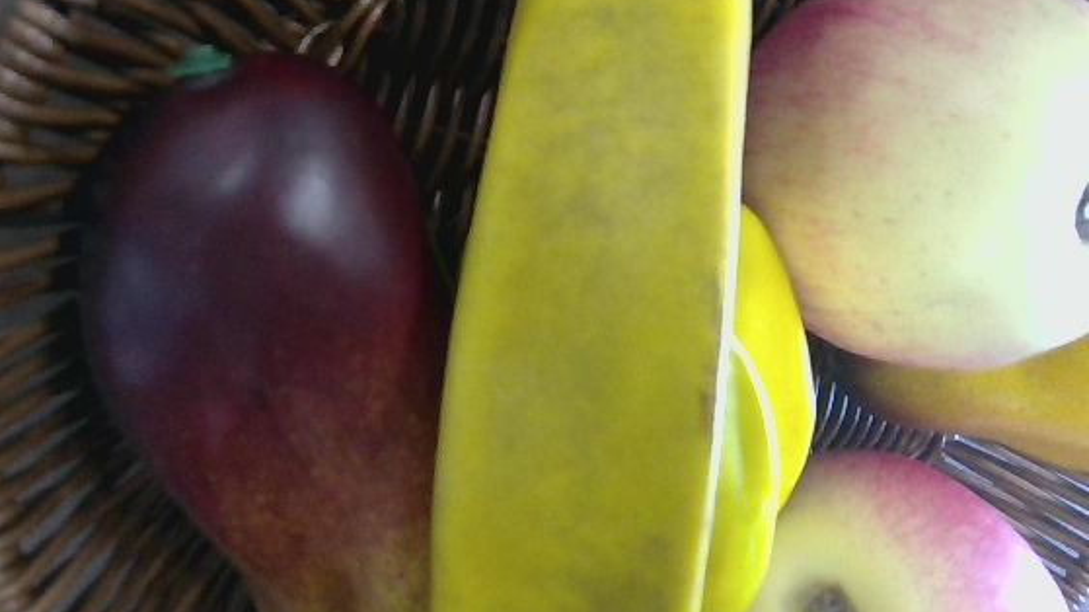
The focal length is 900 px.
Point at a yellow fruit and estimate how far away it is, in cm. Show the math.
Position in the image: (589, 345)
Edge pixels: (472, 224), (734, 248)
Span in pixels = √((734 - 472)² + (248 - 224)²) = 263 px
True span ≈ 3.5 cm
Depth = focal length · true span / span in pixels = 900 · 3.5 / 263 = 12.0 cm
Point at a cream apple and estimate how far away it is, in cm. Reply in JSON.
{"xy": [918, 156], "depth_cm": 15.4}
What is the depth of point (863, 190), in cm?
16.0
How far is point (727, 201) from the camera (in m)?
0.116
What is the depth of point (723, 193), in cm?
11.7
